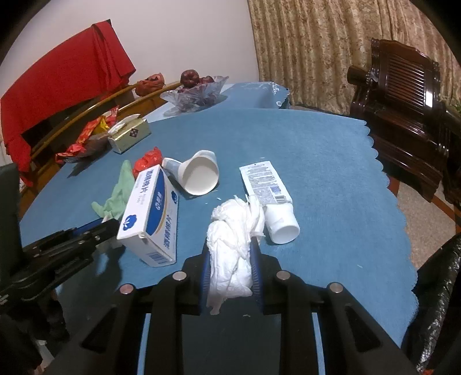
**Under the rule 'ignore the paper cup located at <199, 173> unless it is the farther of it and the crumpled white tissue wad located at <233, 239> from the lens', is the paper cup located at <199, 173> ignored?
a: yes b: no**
b: no

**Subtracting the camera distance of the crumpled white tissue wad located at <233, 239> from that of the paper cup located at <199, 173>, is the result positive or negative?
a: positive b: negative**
a: positive

